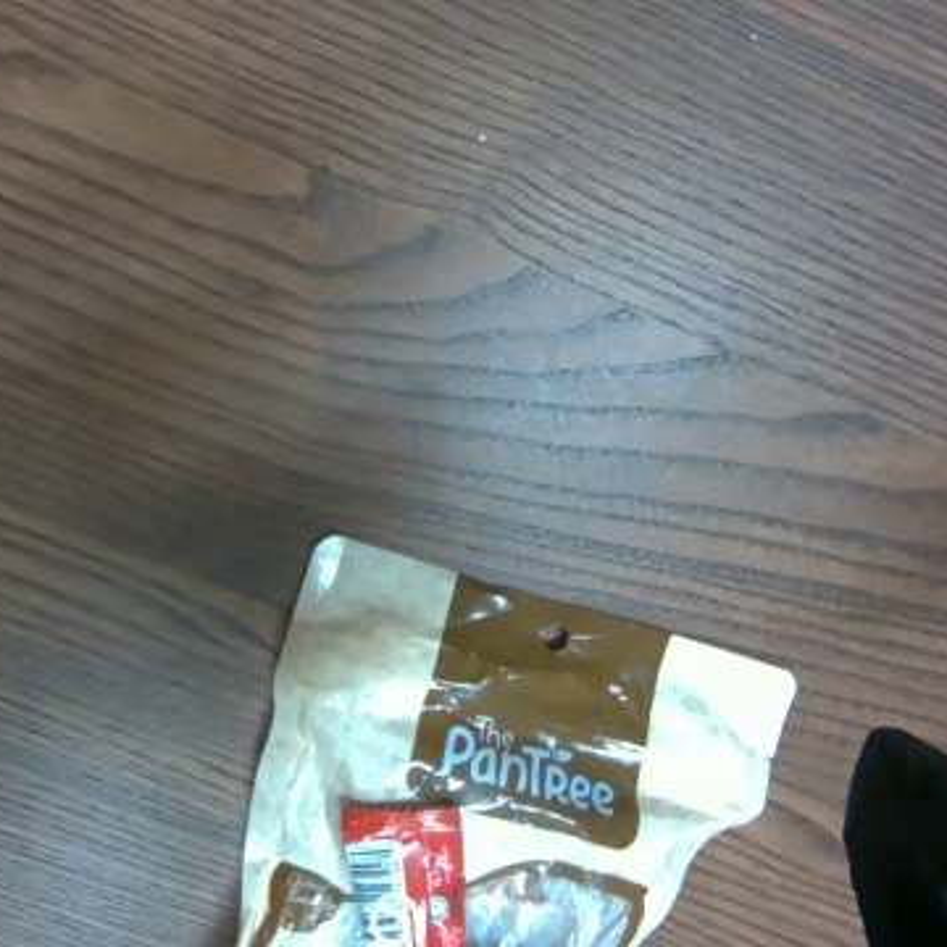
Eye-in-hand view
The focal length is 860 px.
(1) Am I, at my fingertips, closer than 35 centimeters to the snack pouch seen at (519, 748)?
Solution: yes
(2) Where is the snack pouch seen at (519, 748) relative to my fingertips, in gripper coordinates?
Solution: 4.0 centimeters right, 10.8 centimeters down, 11.8 centimeters forward
